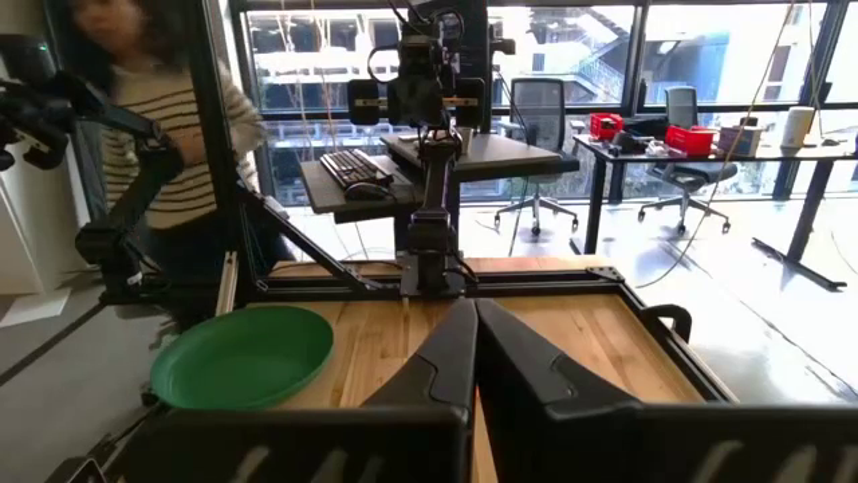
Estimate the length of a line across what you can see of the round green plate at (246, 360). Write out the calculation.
Physical size: about 24.4 cm
Edge pixels: (158, 358), (327, 358)
Size in the image = 327 - 158 = 169 px
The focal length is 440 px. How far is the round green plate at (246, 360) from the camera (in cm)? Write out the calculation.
Distance = focal length * physical size / size in the image = 440 * 24.4 / 169 = 63.5 cm
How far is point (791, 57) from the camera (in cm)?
340.0
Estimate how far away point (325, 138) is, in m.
3.605
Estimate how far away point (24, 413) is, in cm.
185.0
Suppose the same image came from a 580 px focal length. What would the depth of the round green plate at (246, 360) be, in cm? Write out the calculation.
Distance = focal length * physical size / size in the image = 580 * 24.4 / 169 = 83.7 cm
